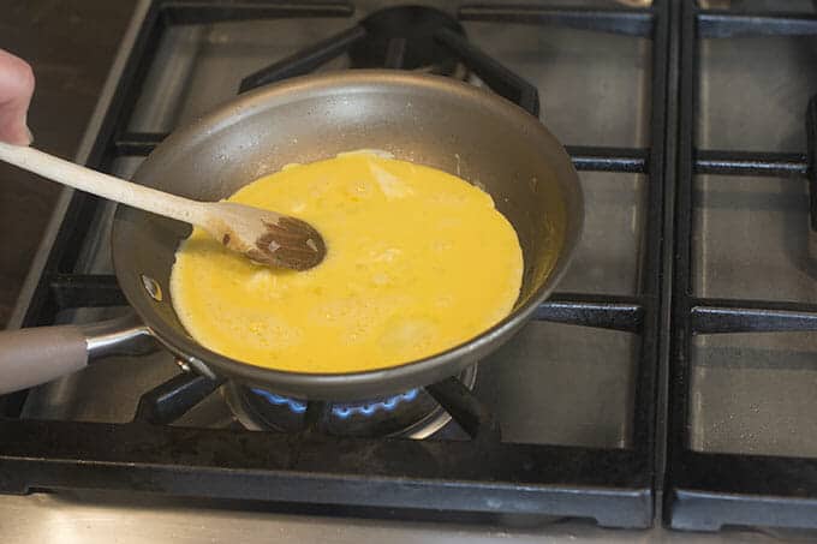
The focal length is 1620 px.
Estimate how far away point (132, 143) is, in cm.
99.6
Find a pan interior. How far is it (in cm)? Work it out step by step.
Pixel: (337, 130)
Opposite edges: (117, 213), (556, 144)
Size in pixels = √((556 - 117)² + (213 - 144)²) = 444 px
Real size ≈ 25.7 cm
Depth = focal length · real size / size in pixels = 1620 · 25.7 / 444 = 93.8 cm
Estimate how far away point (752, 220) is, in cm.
95.9
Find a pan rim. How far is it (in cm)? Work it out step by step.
Pixel: (389, 372)
Opposite edges: (151, 333), (570, 167)
Size in pixels = √((570 - 151)² + (333 - 167)²) = 451 px
Real size ≈ 21.6 cm
Depth = focal length · real size / size in pixels = 1620 · 21.6 / 451 = 77.6 cm
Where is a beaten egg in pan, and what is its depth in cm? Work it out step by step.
Pixel: (365, 274)
Opposite edges: (173, 303), (517, 240)
Size in pixels = √((517 - 173)² + (303 - 240)²) = 350 px
Real size ≈ 19.2 cm
Depth = focal length · real size / size in pixels = 1620 · 19.2 / 350 = 88.9 cm
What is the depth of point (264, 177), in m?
0.964
